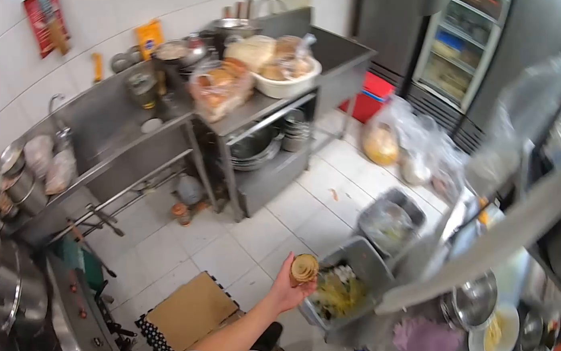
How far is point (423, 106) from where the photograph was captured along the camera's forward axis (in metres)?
1.786

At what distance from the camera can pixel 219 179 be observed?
1446mm

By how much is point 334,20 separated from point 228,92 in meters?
1.371

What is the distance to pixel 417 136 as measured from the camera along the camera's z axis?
1741 mm

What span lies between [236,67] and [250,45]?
15.1 centimetres

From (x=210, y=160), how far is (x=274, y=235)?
600mm

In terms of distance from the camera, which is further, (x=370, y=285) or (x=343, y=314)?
(x=370, y=285)

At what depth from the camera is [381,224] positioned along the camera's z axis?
1.144m

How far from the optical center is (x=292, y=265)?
1.816 feet

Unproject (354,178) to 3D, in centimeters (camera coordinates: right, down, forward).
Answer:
(57.2, 2.9, 186.9)

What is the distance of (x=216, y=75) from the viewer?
90.4 cm

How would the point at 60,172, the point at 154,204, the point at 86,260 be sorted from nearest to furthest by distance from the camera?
1. the point at 60,172
2. the point at 86,260
3. the point at 154,204

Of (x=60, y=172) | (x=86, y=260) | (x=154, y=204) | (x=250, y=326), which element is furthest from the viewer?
(x=154, y=204)

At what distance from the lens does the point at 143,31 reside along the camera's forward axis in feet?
2.970

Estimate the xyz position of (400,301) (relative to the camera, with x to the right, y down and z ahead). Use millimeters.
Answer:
(337, 357, 573)

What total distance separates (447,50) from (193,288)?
252.3 centimetres

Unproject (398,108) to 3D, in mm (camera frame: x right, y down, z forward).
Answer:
(942, -512, 1757)

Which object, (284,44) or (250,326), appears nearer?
(250,326)

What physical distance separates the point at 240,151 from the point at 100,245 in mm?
1273

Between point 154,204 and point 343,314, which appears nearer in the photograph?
point 343,314

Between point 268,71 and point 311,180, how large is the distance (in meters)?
0.993

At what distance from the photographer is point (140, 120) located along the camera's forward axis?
1.087 meters

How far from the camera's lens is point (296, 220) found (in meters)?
1.601
